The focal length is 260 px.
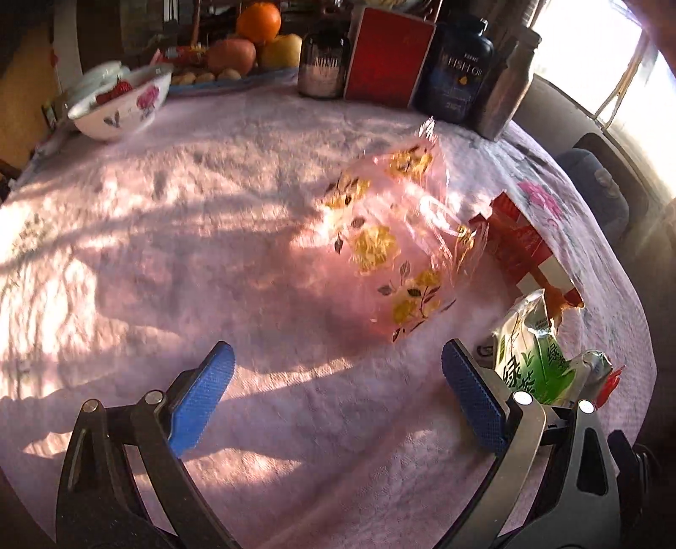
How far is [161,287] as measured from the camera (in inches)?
4.96

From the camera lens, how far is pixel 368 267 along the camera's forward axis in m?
0.130

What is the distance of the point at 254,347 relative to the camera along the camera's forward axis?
121 mm

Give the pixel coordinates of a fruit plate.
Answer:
(249, 42)

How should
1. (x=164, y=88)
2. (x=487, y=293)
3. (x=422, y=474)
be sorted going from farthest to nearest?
1. (x=164, y=88)
2. (x=487, y=293)
3. (x=422, y=474)

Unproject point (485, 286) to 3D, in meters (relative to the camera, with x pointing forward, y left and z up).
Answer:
(0.163, -0.103, -0.012)

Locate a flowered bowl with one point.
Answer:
(123, 106)

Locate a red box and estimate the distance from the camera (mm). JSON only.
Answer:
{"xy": [387, 59], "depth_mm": 244}

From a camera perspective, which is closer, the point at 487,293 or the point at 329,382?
the point at 329,382

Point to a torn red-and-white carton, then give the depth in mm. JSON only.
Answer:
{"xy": [524, 249], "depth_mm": 159}

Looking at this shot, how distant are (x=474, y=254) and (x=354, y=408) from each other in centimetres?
11.2

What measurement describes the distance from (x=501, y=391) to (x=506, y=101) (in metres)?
0.407

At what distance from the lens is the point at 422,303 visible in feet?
0.405

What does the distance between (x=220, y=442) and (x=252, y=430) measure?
1.7 cm

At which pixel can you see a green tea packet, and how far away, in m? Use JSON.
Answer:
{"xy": [532, 359], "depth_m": 0.119}

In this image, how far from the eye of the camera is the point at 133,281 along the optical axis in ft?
0.405

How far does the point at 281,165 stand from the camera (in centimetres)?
19.5

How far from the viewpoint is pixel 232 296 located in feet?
0.436

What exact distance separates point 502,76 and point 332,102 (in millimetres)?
258

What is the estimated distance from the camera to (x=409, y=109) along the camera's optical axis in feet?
1.008

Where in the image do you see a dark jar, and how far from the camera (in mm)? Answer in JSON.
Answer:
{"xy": [323, 63], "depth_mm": 244}

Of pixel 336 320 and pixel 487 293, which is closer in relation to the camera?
pixel 336 320

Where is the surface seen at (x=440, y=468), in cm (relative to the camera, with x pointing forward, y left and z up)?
(9.8, -5.3, -10.3)
